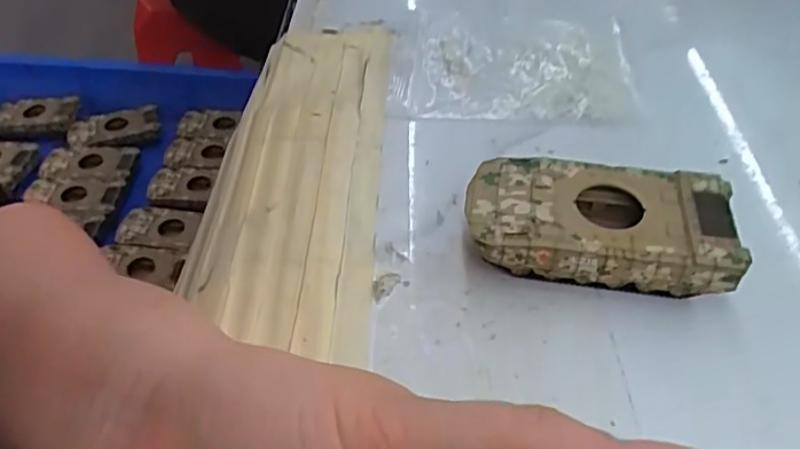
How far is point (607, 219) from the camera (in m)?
0.238
